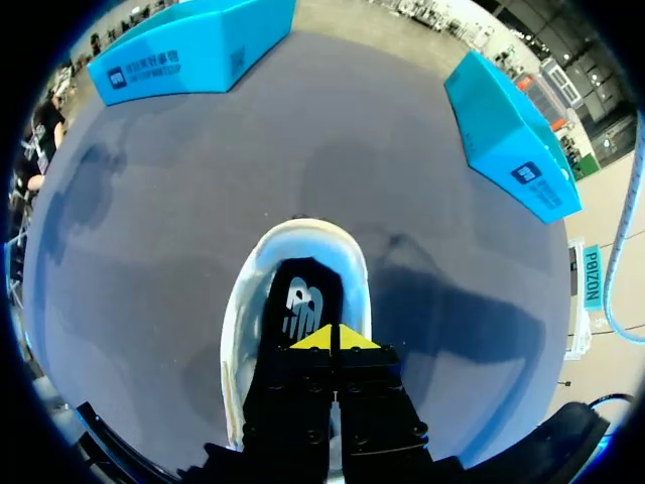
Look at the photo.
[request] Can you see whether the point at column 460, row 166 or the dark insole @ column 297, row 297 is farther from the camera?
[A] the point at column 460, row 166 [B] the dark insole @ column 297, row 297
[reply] A
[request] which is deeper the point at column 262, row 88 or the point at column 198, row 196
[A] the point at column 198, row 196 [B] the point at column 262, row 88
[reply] B
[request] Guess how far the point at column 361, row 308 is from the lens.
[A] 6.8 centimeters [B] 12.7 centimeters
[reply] B
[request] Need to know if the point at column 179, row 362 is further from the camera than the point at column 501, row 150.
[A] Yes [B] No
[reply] B
